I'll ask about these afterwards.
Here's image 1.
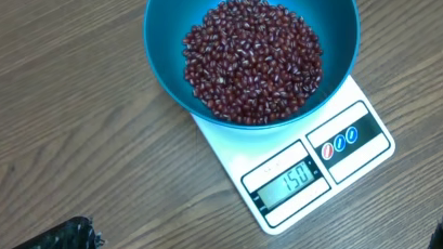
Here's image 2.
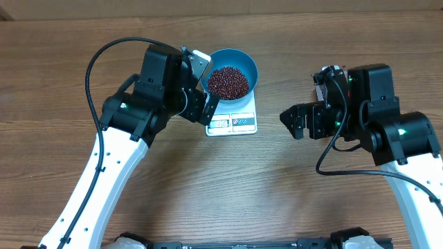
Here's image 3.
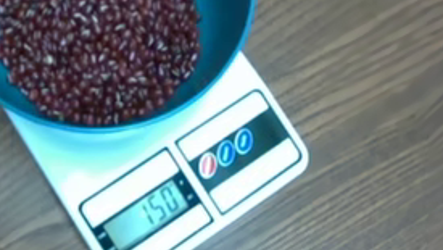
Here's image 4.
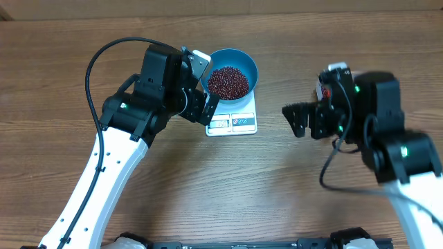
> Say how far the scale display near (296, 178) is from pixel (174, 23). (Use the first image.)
178 mm
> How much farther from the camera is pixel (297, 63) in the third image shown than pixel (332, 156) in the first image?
68 mm
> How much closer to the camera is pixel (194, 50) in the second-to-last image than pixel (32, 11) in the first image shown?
87 mm
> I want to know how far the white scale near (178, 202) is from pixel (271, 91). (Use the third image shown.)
107 mm
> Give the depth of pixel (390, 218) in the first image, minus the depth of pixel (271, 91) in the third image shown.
-58 mm
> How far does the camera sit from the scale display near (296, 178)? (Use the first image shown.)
324 mm
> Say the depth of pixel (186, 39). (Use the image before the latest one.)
319 mm
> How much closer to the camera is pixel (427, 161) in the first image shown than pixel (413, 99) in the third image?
74 mm
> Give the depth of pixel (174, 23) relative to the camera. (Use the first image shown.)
315 mm
